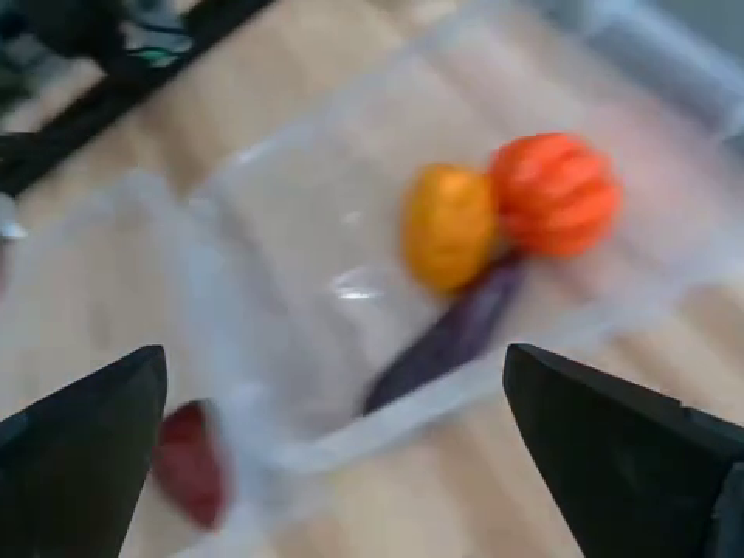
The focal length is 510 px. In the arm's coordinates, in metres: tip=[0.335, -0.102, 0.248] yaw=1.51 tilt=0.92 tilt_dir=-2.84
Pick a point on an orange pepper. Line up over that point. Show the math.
Orange pepper: at (552, 191)
Spot straight below the gripper: (487, 482)
Offset right in the picture: about 0.069 m
Offset up in the picture: about 0.148 m
Picture right, in the arm's axes = (cos(yaw), sin(yaw)) = (cos(1.51), sin(1.51)) = (0.061, 0.998)
Picture up, in the arm's axes = (-sin(yaw), cos(yaw)) = (-0.998, 0.061)
Move = offset right * picture right + offset up * picture up = 0.069 * (0.061, 0.998) + 0.148 * (-0.998, 0.061) = (-0.143, 0.078) m
Goal = tip + move = (0.335, -0.102) + (-0.143, 0.078) = (0.192, -0.024) m
Length of the move = sqrt((-0.143)^2 + 0.078^2) = 0.163 m
Already lined up (within 0.02 m)? 0.163 >= 0.02, so no
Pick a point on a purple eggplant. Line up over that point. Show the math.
Purple eggplant: at (442, 352)
Spot straight below the gripper: (487, 482)
Offset right in the picture: about -0.012 m
Offset up in the picture: about 0.075 m
Picture right, in the arm's axes = (cos(yaw), sin(yaw)) = (cos(1.51), sin(1.51)) = (0.061, 0.998)
Picture up, in the arm's axes = (-sin(yaw), cos(yaw)) = (-0.998, 0.061)
Move = offset right * picture right + offset up * picture up = -0.012 * (0.061, 0.998) + 0.075 * (-0.998, 0.061) = (-0.076, -0.007) m
Goal = tip + move = (0.335, -0.102) + (-0.076, -0.007) = (0.259, -0.109) m
Length of the move = sqrt((-0.076)^2 + (-0.007)^2) = 0.076 m
Already lined up (within 0.02 m)? 0.076 >= 0.02, so no
